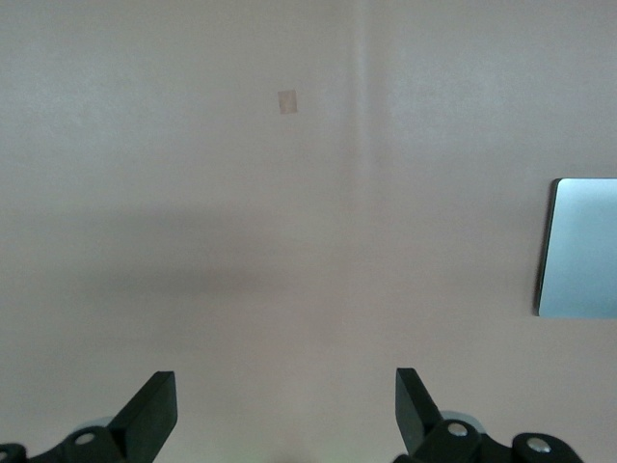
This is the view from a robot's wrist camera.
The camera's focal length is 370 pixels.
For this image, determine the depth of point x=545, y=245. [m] 0.546 m
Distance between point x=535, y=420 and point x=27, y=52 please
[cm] 93.6 cm
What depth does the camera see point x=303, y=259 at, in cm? 55.5 cm
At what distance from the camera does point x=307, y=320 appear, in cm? 57.6 cm
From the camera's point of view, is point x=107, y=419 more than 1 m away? no
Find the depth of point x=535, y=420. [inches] 24.0 in
